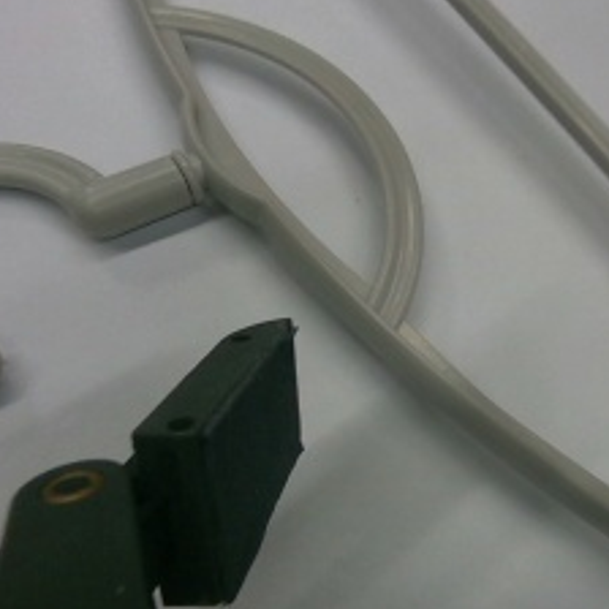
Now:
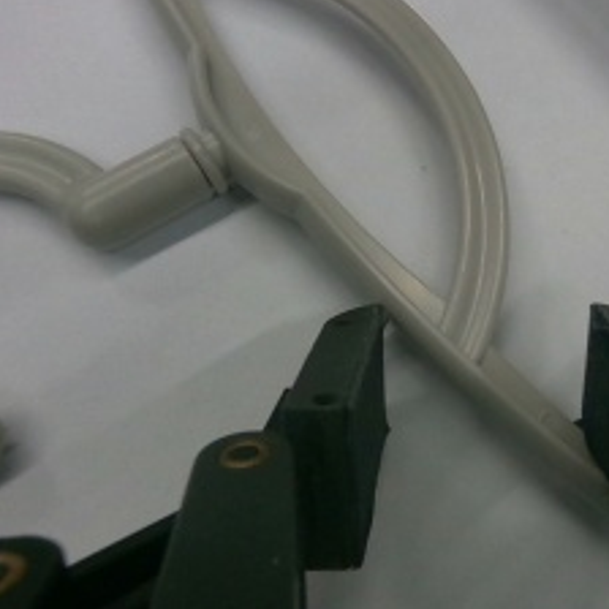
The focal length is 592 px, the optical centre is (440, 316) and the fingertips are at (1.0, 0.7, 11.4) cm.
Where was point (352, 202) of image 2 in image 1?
[302, 221]
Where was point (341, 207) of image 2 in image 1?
[293, 219]
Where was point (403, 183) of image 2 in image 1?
[343, 209]
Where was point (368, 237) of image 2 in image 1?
[313, 242]
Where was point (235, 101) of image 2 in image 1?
[215, 137]
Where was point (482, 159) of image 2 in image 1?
[405, 192]
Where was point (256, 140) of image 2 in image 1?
[230, 163]
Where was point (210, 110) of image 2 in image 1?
[196, 139]
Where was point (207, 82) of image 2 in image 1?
[195, 121]
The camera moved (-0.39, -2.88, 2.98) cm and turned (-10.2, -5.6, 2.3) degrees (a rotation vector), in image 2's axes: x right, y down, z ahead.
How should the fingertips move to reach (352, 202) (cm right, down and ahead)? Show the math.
Same point in image 1: (302, 221)
Lens distortion: small
Corrected for the turn = (302, 221) rotated by (10.2, 5.6, -2.3) degrees = (351, 116)
Shift in y = 116 - 202 = -86 px
Pixels from centre = 116 - 316 = -200 px
Depth = (focal length * move down - pixels from centre * move ahead) / shift = (592 * (-2.88) - (-200) * 2.98) / (-86) = (-1704.96 - (-596)) / (-86) = -1108.96 / (-86) = 12.9 cm
Right of the camera = (x - centre x) * depth / focal length = (352 - 440) * 12.9 / 592 = -1.9 cm
Down from the camera = (y - centre y) * depth / focal length = (202 - 316) * 12.9 / 592 = -2.5 cm
Offset = (right, down, depth) - fingertips = (-1.9, -2.5, 12.9) - (1.0, 0.7, 11.4) = (-2.9, -3.2, 1.5) cm
If I closed now, would that point be between the fingertips? no
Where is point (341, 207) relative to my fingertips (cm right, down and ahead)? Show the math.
Same point in image 1: (293, 219)
Lens distortion: small
Corrected for the turn = (293, 219) rotated by (10.2, 5.6, -2.3) degrees = (342, 115)
Shift in y = 115 - 207 = -92 px
Pixels from centre = 115 - 316 = -201 px
Depth = (focal length * move down - pixels from centre * move ahead) / shift = (592 * (-2.88) - (-201) * 2.98) / (-92) = (-1704.96 - (-598.98)) / (-92) = -1105.98 / (-92) = 12.0 cm
Right of the camera = (x - centre x) * depth / focal length = (341 - 440) * 12.0 / 592 = -2.0 cm
Down from the camera = (y - centre y) * depth / focal length = (207 - 316) * 12.0 / 592 = -2.2 cm
Offset = (right, down, depth) - fingertips = (-2.0, -2.2, 12.0) - (1.0, 0.7, 11.4) = (-3.0, -2.9, 0.6) cm
If I closed now, would that point be between the fingertips? no
